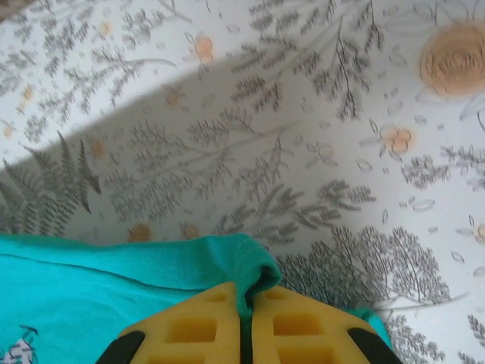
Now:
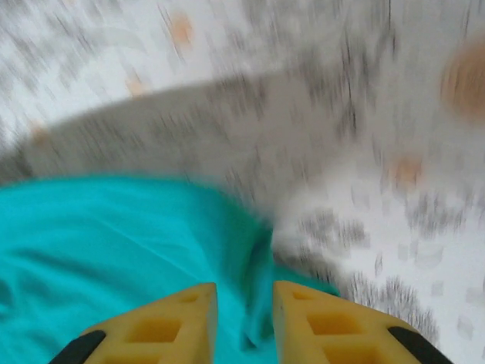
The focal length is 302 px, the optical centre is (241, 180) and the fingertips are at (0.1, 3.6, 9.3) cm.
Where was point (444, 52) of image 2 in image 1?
[420, 42]
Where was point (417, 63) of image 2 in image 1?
[399, 51]
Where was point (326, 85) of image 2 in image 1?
[327, 76]
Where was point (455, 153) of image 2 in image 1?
[436, 121]
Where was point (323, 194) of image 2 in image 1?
[334, 164]
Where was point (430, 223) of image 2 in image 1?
[422, 178]
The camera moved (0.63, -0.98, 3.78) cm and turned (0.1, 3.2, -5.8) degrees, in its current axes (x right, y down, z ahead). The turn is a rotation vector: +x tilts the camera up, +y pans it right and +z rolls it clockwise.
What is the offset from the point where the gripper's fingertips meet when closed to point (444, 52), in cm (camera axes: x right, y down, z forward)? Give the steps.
In image 1: (420, 42)
Lens distortion: small
Corrected for the turn = (420, 42) rotated by (-0.1, -3.2, 5.8) degrees = (410, 64)
Parallax in x = 410 - 444 = -34 px
Pixels from centre = 410 - 241 = 169 px
Depth = (focal length · move right - pixels from centre · move ahead) / parallax = (302 · 0.63 - 169 · 3.78) / (-34) = (190.26 - 638.82) / (-34) = -448.56 / (-34) = 13.2 cm
Right of the camera ≈ 9.0 cm
Down from the camera ≈ -5.7 cm
From the fingertips = (right, down, depth) - fingertips = (9.0, -5.7, 13.2) - (0.1, 3.6, 9.3) = (8.9, -9.3, 3.9) cm
Would closing now pinch that exact spot? no
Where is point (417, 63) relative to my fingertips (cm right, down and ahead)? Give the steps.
In image 1: (399, 51)
Lens distortion: small
Corrected for the turn = (399, 51) rotated by (-0.1, -3.2, 5.8) degrees = (390, 71)
Parallax in x = 390 - 417 = -27 px
Pixels from centre = 390 - 241 = 149 px
Depth = (focal length · move right - pixels from centre · move ahead) / parallax = (302 · 0.63 - 149 · 3.78) / (-27) = (190.26 - 563.22) / (-27) = -372.96 / (-27) = 13.8 cm
Right of the camera ≈ 8.2 cm
Down from the camera ≈ -5.4 cm
From the fingertips = (right, down, depth) - fingertips = (8.2, -5.4, 13.8) - (0.1, 3.6, 9.3) = (8.1, -9.0, 4.5) cm
Would closing now pinch that exact spot? no
